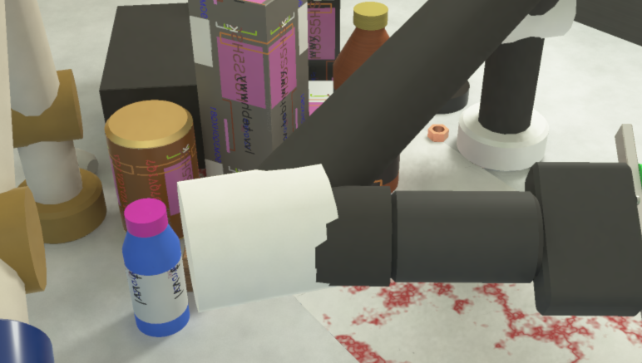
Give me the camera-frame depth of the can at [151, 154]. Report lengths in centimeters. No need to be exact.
69 cm

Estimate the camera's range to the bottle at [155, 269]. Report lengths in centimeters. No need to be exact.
62 cm

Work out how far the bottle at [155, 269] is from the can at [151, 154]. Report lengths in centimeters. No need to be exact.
11 cm

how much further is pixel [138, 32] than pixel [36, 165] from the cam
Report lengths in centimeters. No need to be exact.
16 cm

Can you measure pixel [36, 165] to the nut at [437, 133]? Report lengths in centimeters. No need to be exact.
40 cm

